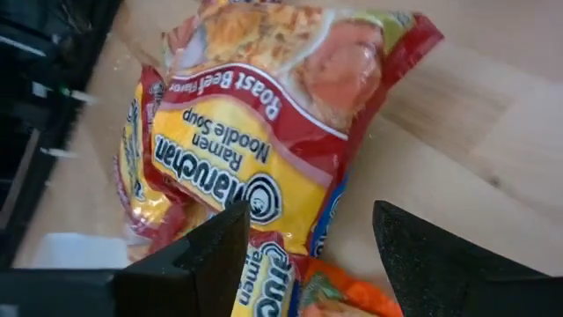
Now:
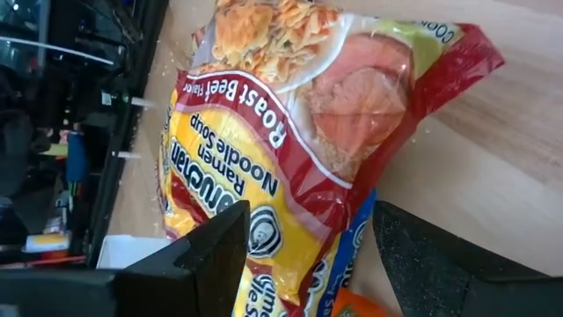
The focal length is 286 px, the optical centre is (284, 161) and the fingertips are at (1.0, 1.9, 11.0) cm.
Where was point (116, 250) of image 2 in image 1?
[60, 247]
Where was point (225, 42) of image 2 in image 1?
[216, 44]
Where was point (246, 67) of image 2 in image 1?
[239, 59]
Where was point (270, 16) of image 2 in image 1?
[259, 18]
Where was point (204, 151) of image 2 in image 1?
[199, 139]
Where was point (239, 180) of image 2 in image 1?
[237, 157]
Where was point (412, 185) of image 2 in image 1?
[371, 172]
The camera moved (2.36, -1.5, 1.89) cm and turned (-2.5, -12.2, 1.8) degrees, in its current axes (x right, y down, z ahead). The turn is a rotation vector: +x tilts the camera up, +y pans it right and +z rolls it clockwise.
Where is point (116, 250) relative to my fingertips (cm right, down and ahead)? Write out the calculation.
Match in image 1: (60, 247)
Lens distortion: small
Corrected for the turn = (60, 247) rotated by (2.5, 12.2, -1.8) degrees = (149, 229)
Parallax in x = 149 - 116 = 33 px
Pixels from centre = 149 - 284 = -135 px
Depth = (focal length * move right - pixels from centre * move ahead) / parallax = (286 * 2.36 - (-135) * 1.89) / 33 = (674.96 - (-255.15)) / 33 = 930.11 / 33 = 28.2 cm
Right of the camera ≈ -16.7 cm
Down from the camera ≈ 8.9 cm
Offset = (right, down, depth) - fingertips = (-16.7, 8.9, 28.2) - (1.0, 1.9, 11.0) = (-17.7, 7.0, 17.2) cm
If I closed now, would that point be between the fingertips? no
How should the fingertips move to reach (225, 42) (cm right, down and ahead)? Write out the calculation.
Match in image 1: (216, 44)
Lens distortion: small
Corrected for the turn = (216, 44) rotated by (2.5, 12.2, -1.8) degrees = (274, 34)
Parallax in x = 274 - 225 = 49 px
Pixels from centre = 274 - 284 = -10 px
Depth = (focal length * move right - pixels from centre * move ahead) / parallax = (286 * 2.36 - (-10) * 1.89) / 49 = (674.96 - (-18.9)) / 49 = 693.86 / 49 = 14.2 cm
Right of the camera = (x - centre x) * depth / focal length = (225 - 284) * 14.2 / 286 = -2.9 cm
Down from the camera = (y - centre y) * depth / focal length = (42 - 161) * 14.2 / 286 = -5.9 cm
Offset = (right, down, depth) - fingertips = (-2.9, -5.9, 14.2) - (1.0, 1.9, 11.0) = (-3.9, -7.8, 3.2) cm
If I closed now, would that point be between the fingertips? no
